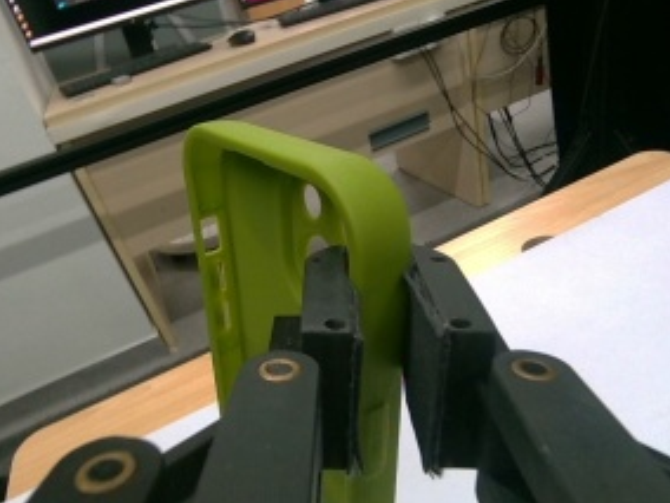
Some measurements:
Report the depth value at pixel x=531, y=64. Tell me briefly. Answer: Its depth is about 171.3 centimeters.
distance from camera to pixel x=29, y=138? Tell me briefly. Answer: Pixel x=29, y=138 sits about 117.6 centimeters away.
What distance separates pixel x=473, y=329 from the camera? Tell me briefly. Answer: Somewhere near 7.6 centimeters.
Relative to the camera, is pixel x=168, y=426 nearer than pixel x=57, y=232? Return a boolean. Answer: True
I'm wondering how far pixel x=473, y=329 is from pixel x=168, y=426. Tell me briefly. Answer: It comes to 39.2 centimeters.
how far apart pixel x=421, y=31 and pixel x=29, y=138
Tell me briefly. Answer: approx 93.7 centimeters
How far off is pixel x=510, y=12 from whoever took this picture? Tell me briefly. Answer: Maybe 123.1 centimeters.
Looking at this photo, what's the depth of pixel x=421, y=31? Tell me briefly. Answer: 114.7 centimeters, roughly.
